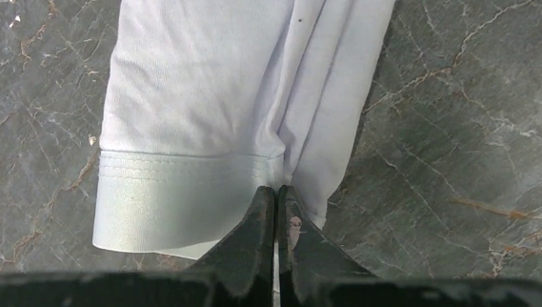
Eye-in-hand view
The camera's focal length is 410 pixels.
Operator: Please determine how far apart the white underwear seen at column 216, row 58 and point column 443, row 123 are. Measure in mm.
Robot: approx. 75 mm
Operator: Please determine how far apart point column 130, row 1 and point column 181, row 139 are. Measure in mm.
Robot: approx. 48 mm
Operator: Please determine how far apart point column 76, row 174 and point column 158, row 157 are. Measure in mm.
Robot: approx. 92 mm
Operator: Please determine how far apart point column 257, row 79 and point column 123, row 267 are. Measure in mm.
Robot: approx. 124 mm
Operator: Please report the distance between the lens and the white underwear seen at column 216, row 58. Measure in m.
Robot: approx. 0.129 m
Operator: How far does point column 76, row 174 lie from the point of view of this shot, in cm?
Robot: approx. 20.4 cm
